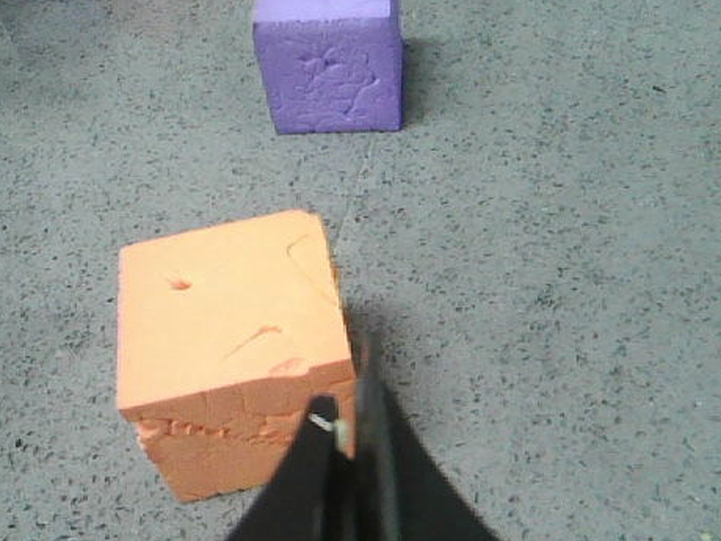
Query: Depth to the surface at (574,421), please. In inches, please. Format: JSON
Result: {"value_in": 10.0}
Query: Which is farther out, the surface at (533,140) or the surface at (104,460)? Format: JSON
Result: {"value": "surface at (533,140)"}
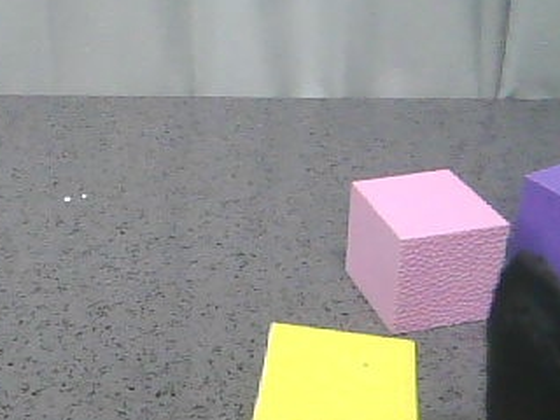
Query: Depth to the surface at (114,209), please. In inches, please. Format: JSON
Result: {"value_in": 22.5}
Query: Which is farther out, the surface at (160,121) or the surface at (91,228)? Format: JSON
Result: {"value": "surface at (160,121)"}
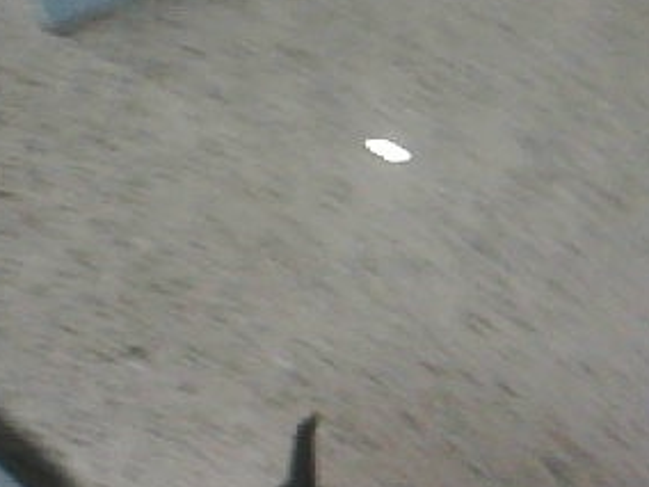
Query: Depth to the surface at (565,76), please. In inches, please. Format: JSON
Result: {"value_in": 13.8}
